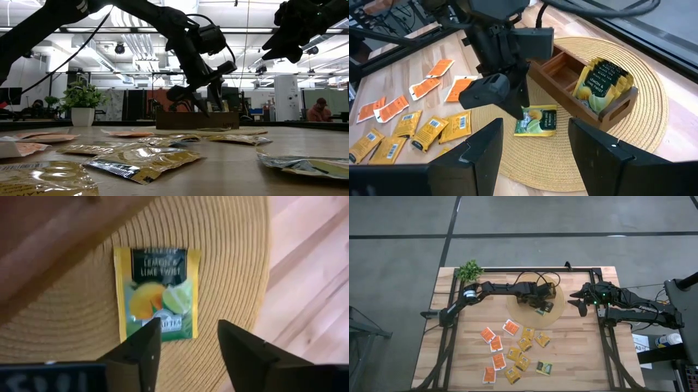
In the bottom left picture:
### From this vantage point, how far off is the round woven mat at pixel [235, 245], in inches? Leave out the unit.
6.4

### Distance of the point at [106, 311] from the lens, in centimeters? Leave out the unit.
12.9

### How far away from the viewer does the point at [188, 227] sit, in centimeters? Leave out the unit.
14.3

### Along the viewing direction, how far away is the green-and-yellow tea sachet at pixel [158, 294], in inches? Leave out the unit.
5.5

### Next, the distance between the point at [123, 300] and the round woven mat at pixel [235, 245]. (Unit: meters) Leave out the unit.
0.110

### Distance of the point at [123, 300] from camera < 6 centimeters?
no

